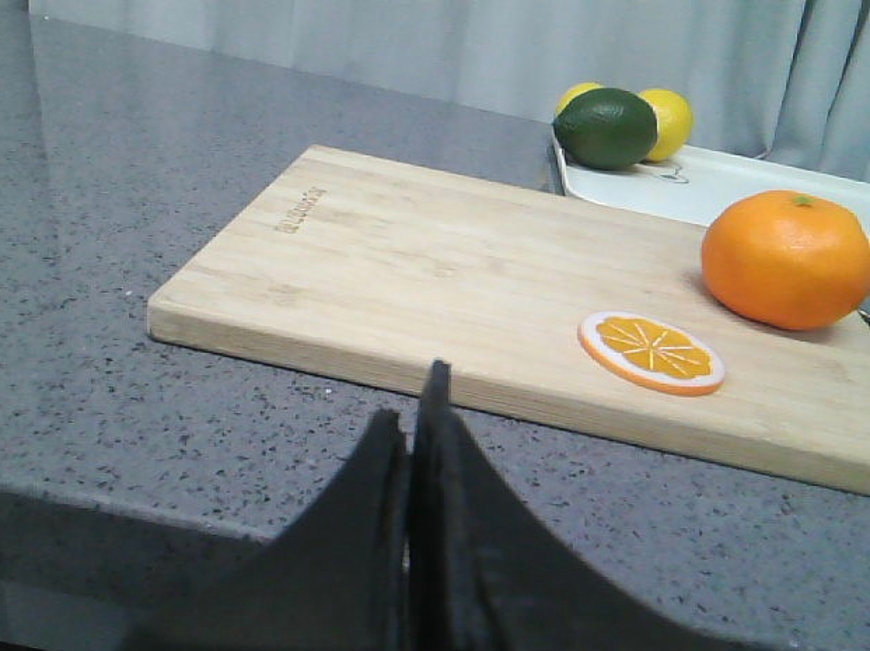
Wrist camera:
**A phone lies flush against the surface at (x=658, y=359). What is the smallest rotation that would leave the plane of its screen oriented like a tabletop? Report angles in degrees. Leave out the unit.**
1

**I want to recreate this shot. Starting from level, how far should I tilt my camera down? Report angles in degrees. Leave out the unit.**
29

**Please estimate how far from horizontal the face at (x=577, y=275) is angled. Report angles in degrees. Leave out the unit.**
1

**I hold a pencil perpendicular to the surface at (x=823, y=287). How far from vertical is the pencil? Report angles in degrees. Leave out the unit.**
88

